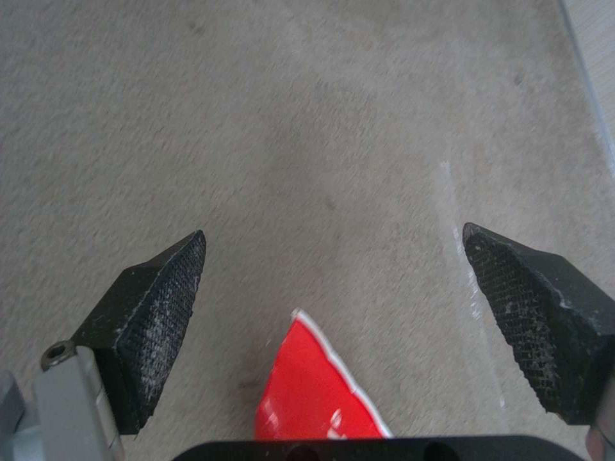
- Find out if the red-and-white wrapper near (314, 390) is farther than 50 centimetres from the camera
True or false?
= False.
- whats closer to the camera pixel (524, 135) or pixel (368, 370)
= pixel (368, 370)
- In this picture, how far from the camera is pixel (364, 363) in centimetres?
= 27.5
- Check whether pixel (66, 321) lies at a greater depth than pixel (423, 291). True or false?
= False.
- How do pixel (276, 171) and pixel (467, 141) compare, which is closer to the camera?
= pixel (276, 171)
